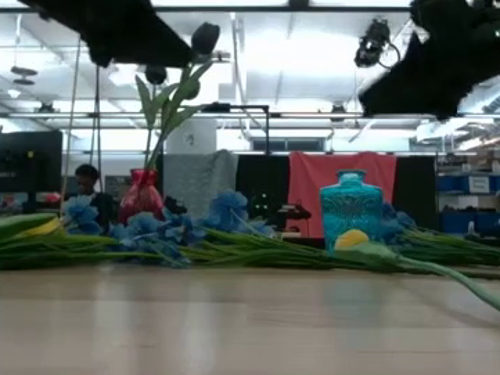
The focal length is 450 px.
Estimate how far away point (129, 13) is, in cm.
39.4
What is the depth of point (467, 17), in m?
0.422
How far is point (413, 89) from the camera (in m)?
0.419
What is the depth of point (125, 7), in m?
0.395
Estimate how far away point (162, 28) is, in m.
0.423
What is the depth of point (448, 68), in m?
0.367
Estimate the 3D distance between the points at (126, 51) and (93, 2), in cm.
11.9
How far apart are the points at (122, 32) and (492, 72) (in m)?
0.341
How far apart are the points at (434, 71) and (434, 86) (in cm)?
1.4
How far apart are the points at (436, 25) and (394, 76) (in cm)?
7.2
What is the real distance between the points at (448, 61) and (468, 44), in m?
0.019
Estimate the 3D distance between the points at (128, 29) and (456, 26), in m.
0.273
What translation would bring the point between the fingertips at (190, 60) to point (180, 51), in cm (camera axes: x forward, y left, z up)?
-2.6, 0.6, 0.1
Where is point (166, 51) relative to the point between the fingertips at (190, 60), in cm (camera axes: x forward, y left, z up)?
-3.4, 1.8, -0.1
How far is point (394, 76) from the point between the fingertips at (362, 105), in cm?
5.0
